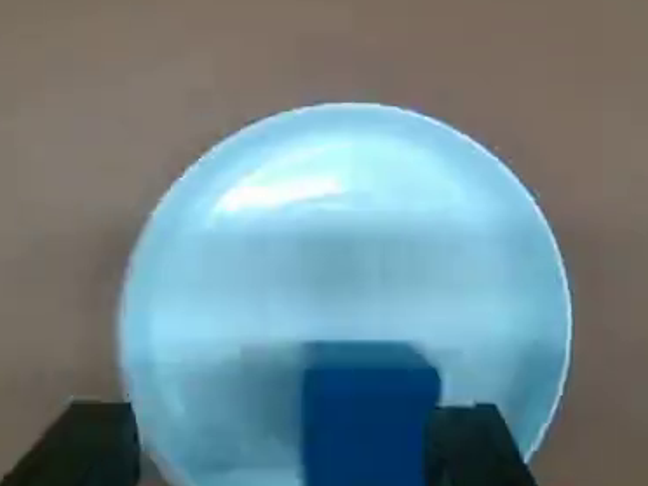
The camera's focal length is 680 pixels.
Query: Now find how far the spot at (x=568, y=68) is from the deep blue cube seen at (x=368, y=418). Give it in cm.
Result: 18.2
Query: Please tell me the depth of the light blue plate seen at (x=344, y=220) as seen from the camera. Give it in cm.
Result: 29.3
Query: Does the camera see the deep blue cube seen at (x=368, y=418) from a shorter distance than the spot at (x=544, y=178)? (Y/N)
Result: Y.
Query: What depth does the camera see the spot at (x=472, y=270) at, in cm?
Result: 29.9
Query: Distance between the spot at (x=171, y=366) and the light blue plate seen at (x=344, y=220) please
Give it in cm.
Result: 9.5
